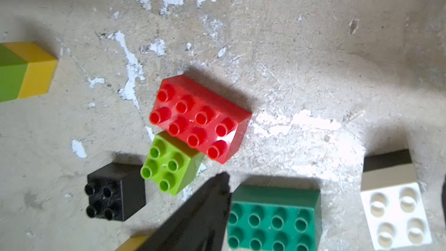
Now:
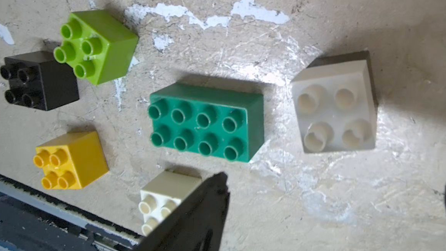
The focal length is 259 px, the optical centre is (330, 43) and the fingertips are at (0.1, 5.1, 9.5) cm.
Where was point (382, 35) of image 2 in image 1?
[419, 135]
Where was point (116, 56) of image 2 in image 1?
[192, 167]
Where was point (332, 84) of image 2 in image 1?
[395, 193]
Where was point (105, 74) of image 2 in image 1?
[182, 184]
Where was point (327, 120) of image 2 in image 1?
[390, 220]
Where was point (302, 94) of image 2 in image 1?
[371, 202]
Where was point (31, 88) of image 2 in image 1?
[111, 201]
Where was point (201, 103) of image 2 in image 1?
[273, 206]
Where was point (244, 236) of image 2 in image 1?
out of view
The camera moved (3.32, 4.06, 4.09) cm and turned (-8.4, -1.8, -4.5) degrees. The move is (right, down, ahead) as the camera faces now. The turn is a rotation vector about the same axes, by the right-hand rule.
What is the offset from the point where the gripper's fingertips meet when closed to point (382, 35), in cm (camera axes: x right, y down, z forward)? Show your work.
In image 1: (419, 135)
Lens distortion: small, but non-square pixels can throw off triangulation
Depth ≈ 13.7 cm
Right of the camera = (x − centre x) × depth / focal length = (382 − 330) × 13.7 / 259 = 2.8 cm
Down from the camera = (y − centre y) × depth / focal length = (35 − 43) × 13.7 / 259 = -0.4 cm
From the fingertips = (right, down, depth) − fingertips = (2.8, -0.4, 13.7) − (0.1, 5.1, 9.5) = (2.7, -5.5, 4.2) cm
Would the fingertips close on that exact spot? no
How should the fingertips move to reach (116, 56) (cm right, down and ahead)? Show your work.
In image 1: (192, 167)
Lens distortion: small
With the camera's turn undone = (192, 167) rotated by (8.4, 1.8, 4.5) degrees = (202, 112)
Shift in x = 202 − 116 = 86 px
Pixels from centre = 202 − 330 = -128 px
Depth = (focal length × move right − pixels from centre × move ahead) / shift = (259 × 3.32 − (-128) × 4.09) / 86 = (859.88 − (-523.52)) / 86 = 1383.4 / 86 = 16.1 cm
Right of the camera = (x − centre x) × depth / focal length = (116 − 330) × 16.1 / 259 = -13.3 cm
Down from the camera = (y − centre y) × depth / focal length = (56 − 43) × 16.1 / 259 = 0.8 cm
From the fingertips = (right, down, depth) − fingertips = (-13.3, 0.8, 16.1) − (0.1, 5.1, 9.5) = (-13.4, -4.3, 6.6) cm
Would the fingertips close on that exact spot? no
